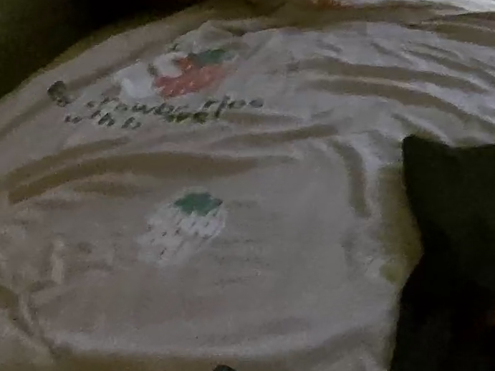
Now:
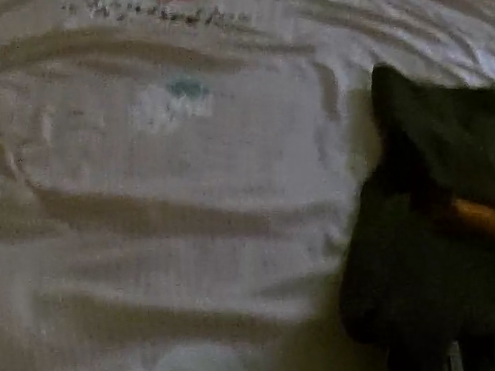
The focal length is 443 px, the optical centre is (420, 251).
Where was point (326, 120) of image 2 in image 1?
[354, 217]
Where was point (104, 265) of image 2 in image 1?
out of view
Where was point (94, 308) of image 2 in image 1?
out of view
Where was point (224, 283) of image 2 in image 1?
out of view
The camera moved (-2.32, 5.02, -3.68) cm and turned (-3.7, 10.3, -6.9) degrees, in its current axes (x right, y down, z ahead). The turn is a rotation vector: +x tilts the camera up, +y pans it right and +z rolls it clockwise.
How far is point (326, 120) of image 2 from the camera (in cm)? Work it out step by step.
Match in image 1: (354, 217)
Lens distortion: too large to triangulate
Depth by eye ≈ 33.1 cm
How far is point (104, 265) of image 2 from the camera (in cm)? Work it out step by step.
Match in image 1: out of view, so can't triangulate
Depth by eye ≈ 17.3 cm
